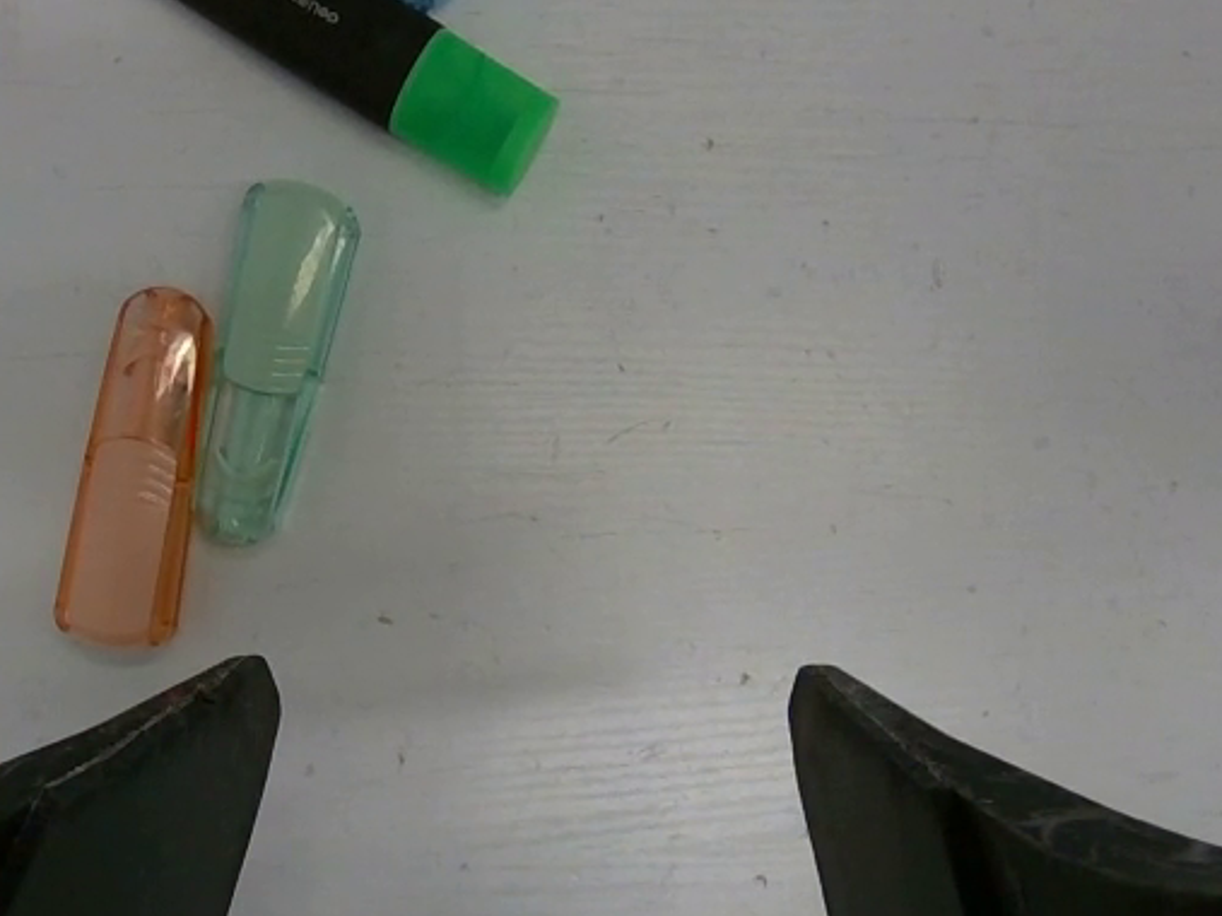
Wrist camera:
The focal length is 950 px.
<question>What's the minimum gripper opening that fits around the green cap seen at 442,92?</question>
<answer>34 millimeters</answer>
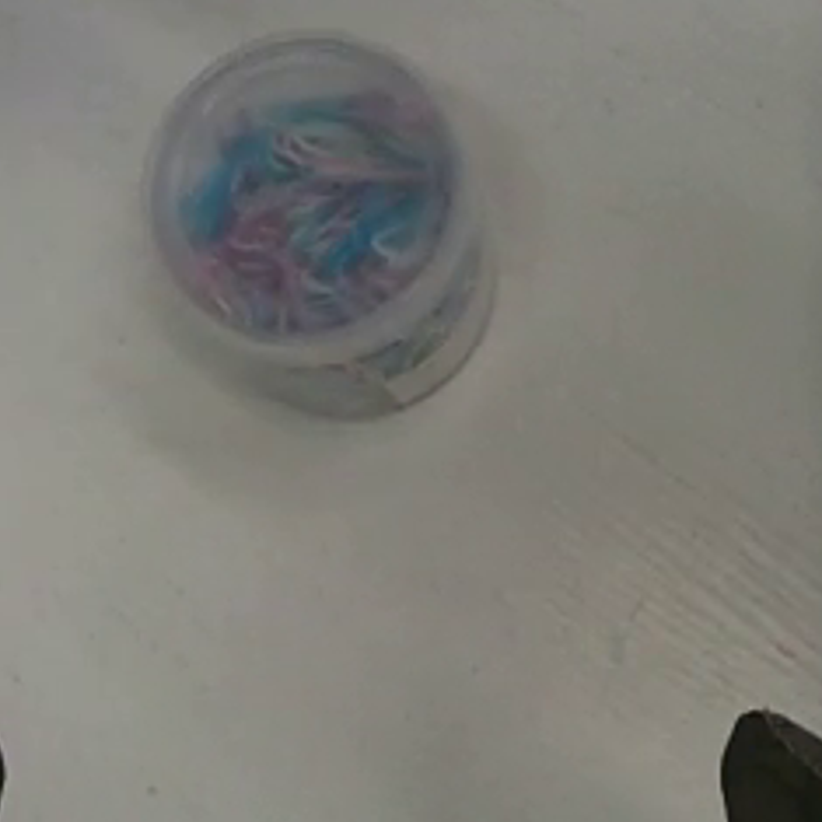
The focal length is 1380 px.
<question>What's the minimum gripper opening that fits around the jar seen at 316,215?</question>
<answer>56 millimeters</answer>
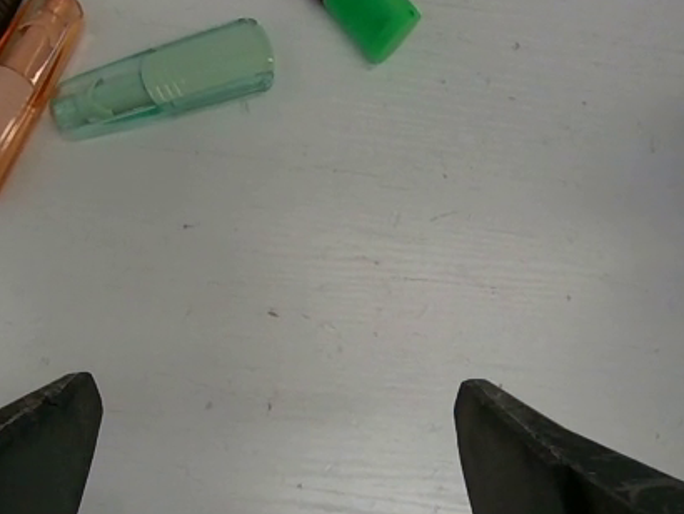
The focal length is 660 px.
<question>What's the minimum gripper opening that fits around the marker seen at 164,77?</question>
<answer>25 millimeters</answer>
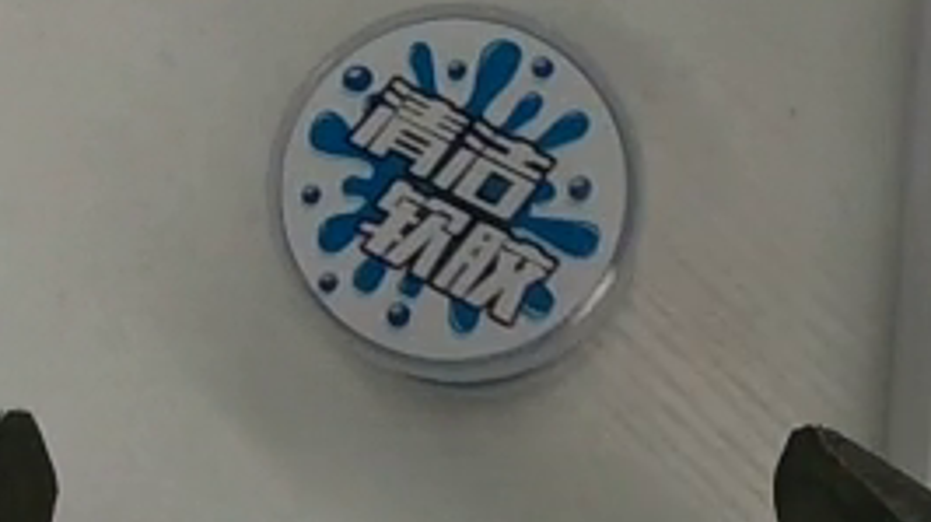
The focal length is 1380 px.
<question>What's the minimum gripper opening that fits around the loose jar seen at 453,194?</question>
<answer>62 millimeters</answer>
